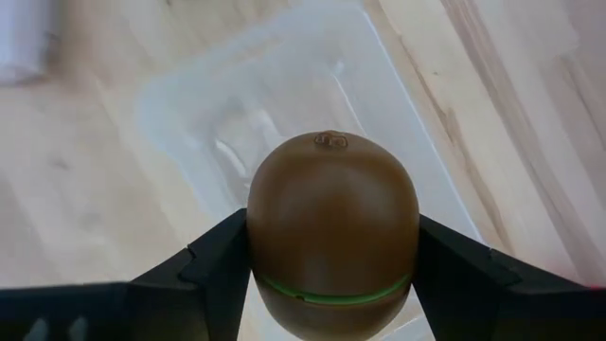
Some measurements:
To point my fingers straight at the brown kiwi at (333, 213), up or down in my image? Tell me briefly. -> Shift up, then it points at the brown kiwi at (333, 213).
